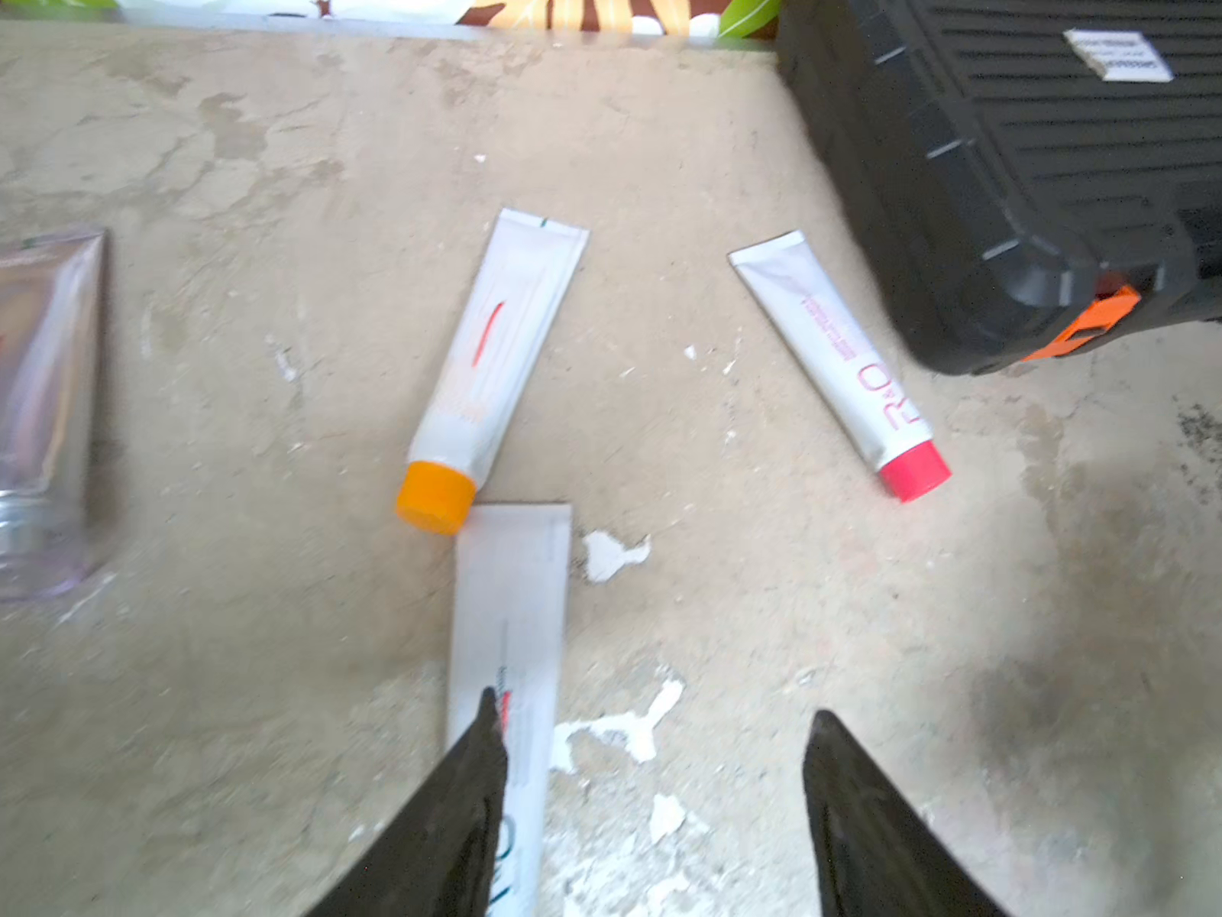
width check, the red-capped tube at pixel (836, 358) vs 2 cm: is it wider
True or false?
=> True.
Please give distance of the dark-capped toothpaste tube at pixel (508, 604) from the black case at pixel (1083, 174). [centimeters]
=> 34.4 cm.
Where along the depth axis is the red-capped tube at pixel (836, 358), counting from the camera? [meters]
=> 0.267 m.
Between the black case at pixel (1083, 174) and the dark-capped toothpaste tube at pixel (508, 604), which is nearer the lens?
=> The dark-capped toothpaste tube.
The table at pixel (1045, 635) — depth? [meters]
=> 0.256 m.
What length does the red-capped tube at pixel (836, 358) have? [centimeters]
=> 16.2 cm.
